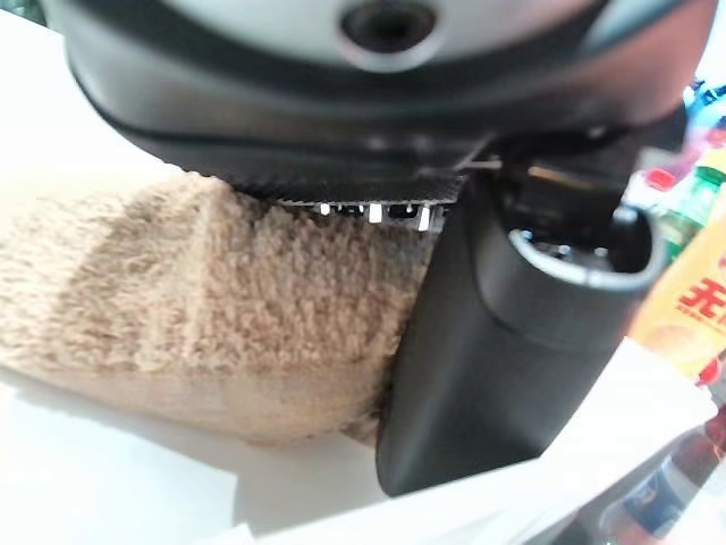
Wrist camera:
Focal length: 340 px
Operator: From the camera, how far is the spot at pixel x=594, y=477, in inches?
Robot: Approximately 5.3 in.
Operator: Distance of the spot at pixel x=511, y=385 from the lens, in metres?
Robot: Depth: 0.070 m.
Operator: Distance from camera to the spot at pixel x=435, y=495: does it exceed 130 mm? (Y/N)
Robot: N
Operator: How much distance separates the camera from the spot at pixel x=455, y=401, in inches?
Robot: Roughly 3.0 in from the viewpoint.
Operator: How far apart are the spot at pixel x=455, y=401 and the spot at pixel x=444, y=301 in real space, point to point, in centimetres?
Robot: About 2.3 cm apart.
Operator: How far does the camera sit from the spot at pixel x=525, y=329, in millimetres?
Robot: Estimated at 60 mm.
